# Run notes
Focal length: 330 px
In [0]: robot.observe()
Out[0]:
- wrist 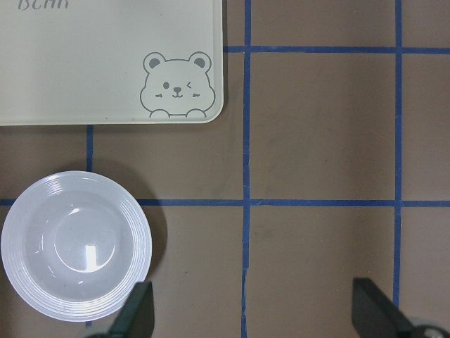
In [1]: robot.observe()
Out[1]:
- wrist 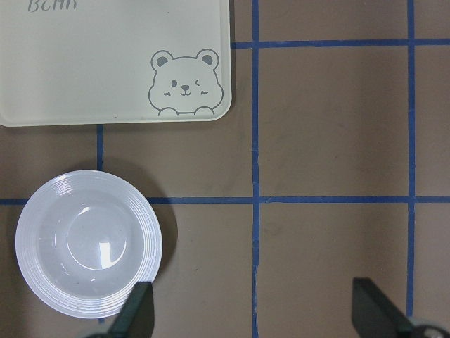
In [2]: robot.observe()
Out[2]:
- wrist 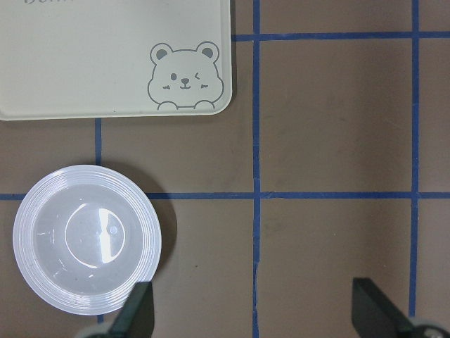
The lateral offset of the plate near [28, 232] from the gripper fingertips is twelve inches to the left.
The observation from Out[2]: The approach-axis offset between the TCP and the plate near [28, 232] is twelve inches.
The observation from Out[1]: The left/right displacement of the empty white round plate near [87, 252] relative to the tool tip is nine inches to the left.
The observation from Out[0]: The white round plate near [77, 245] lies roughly seventeen inches from the fingertips.
